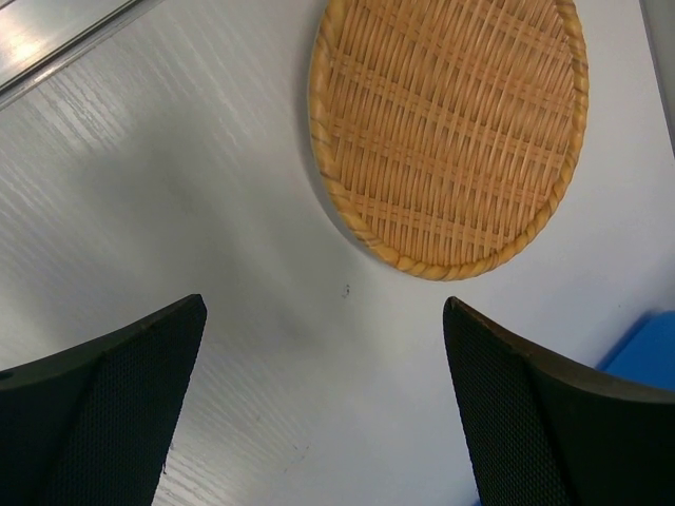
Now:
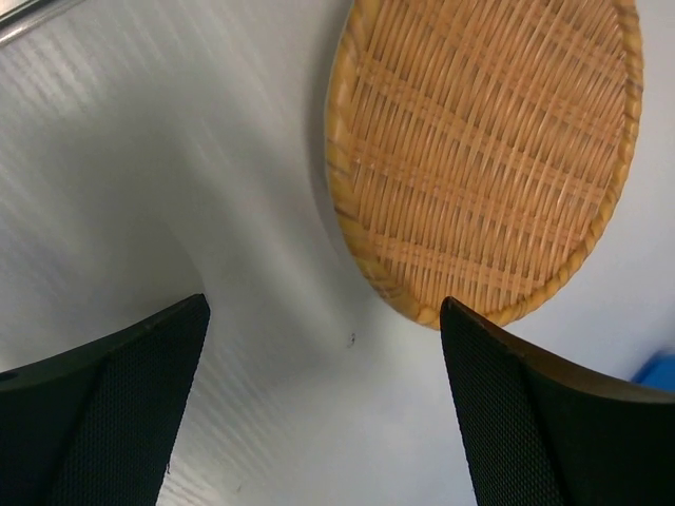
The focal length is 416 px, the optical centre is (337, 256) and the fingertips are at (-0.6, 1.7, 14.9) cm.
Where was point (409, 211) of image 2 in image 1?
[385, 176]
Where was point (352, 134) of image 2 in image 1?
[331, 114]
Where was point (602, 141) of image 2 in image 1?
[557, 113]
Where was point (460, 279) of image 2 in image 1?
[436, 235]
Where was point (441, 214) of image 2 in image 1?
[414, 180]
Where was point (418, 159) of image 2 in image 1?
[390, 134]
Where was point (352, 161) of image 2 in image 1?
[332, 135]
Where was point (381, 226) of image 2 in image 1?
[361, 188]
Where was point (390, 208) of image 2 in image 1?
[368, 173]
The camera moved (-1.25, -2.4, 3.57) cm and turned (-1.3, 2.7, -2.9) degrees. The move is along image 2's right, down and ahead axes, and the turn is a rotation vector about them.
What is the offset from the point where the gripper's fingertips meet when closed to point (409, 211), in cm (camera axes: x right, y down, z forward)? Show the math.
Same point in image 1: (385, 176)
Lens distortion: small
With the camera's turn undone = (385, 176) rotated by (1.3, -2.7, 2.9) degrees = (370, 169)
Shift in y = 169 - 211 = -42 px
Pixels from centre = 169 - 256 = -87 px
Depth = (focal length * move down - pixels from centre * move ahead) / shift = (416 * (-2.4) - (-87) * 3.57) / (-42) = (-998.4 - (-310.59)) / (-42) = -687.81 / (-42) = 16.4 cm
Right of the camera = (x - centre x) * depth / focal length = (409 - 337) * 16.4 / 416 = 2.8 cm
Down from the camera = (y - centre y) * depth / focal length = (211 - 256) * 16.4 / 416 = -1.8 cm
Offset = (right, down, depth) - fingertips = (2.8, -1.8, 16.4) - (-0.6, 1.7, 14.9) = (3.4, -3.5, 1.5) cm
Would the fingertips close on that exact spot? no
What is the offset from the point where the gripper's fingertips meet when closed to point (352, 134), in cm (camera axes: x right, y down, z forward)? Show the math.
Same point in image 1: (331, 114)
Lens distortion: small
With the camera's turn undone = (331, 114) rotated by (1.3, -2.7, 2.9) degrees = (319, 103)
Shift in x = 319 - 352 = -33 px
Pixels from centre = 319 - 337 = -18 px
Depth = (focal length * move right - pixels from centre * move ahead) / shift = (416 * (-1.25) - (-18) * 3.57) / (-33) = (-520 - (-64.26)) / (-33) = -455.74 / (-33) = 13.8 cm
Right of the camera = (x - centre x) * depth / focal length = (352 - 337) * 13.8 / 416 = 0.5 cm
Down from the camera = (y - centre y) * depth / focal length = (134 - 256) * 13.8 / 416 = -4.0 cm
Offset = (right, down, depth) - fingertips = (0.5, -4.0, 13.8) - (-0.6, 1.7, 14.9) = (1.1, -5.7, -1.1) cm
Would the fingertips close on that exact spot? no
